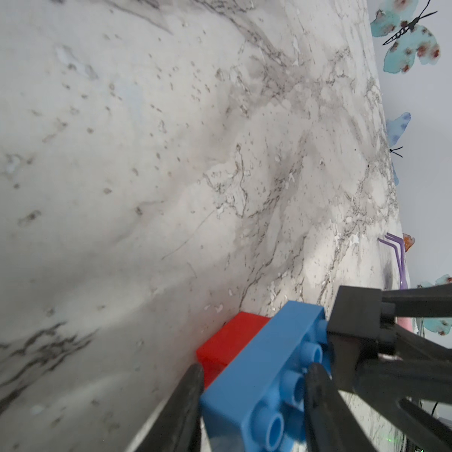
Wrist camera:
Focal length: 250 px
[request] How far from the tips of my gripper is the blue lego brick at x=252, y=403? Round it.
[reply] Around 2cm to the blue lego brick at x=252, y=403.
